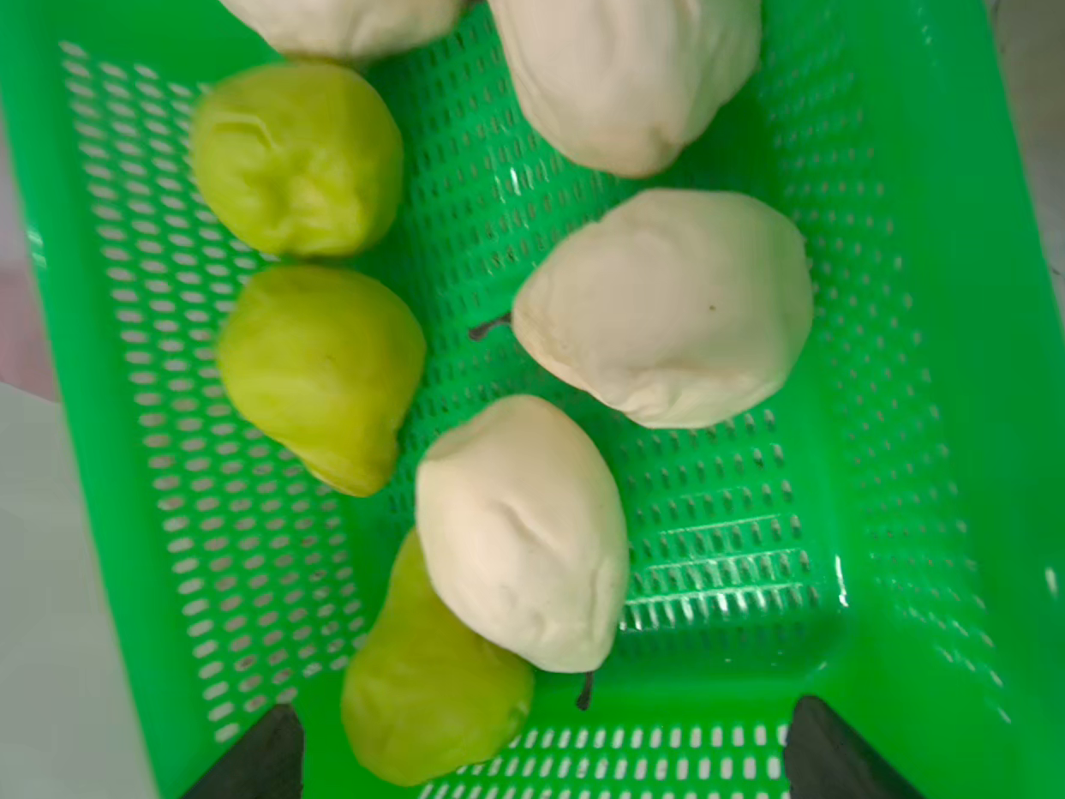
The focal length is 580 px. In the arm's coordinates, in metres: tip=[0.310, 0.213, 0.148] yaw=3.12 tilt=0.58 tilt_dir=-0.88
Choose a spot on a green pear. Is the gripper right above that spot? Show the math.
Green pear: pixel (319, 339)
Going straight down, the gripper lands at: (678, 539)
Offset right in the image ~ -0.110 m
Offset up in the image ~ 0.068 m
Image right, in the arm's axes = (cos(yaw), sin(yaw)) = (cos(3.12), sin(3.12)) = (-1.000, 0.022)
Image up, in the arm's axes = (-sin(yaw), cos(yaw)) = (-0.022, -1.000)
Move = offset right * image right + offset up * image up = -0.110 * (-1.000, 0.022) + 0.068 * (-0.022, -1.000) = (0.109, -0.070) m
Target = tip + move = (0.310, 0.213) + (0.109, -0.070) = (0.419, 0.143) m
Distance to move = sqrt(0.109**2 + (-0.070)**2) = 0.130 m
Lined up (within 0.02 m)? 0.130 >= 0.02, so no
